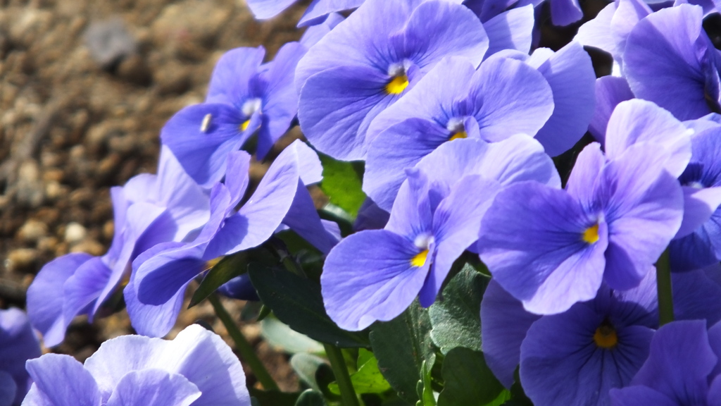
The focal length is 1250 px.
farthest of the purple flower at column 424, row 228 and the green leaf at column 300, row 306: the green leaf
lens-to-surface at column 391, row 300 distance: 22 cm
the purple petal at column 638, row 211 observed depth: 22 cm
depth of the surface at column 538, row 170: 22 cm
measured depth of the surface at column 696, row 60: 25 cm
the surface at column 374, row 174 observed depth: 24 cm
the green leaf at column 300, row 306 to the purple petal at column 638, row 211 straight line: 8 cm
